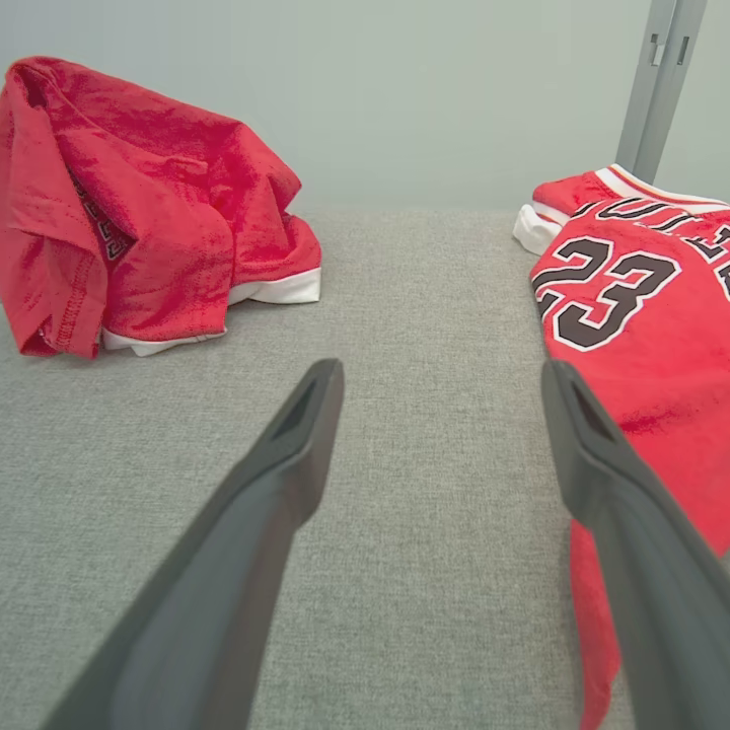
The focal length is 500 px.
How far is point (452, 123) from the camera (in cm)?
68.5
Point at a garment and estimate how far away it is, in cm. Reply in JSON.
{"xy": [132, 191], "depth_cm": 25.6}
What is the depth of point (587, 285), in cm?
29.4
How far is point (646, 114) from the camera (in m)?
0.689
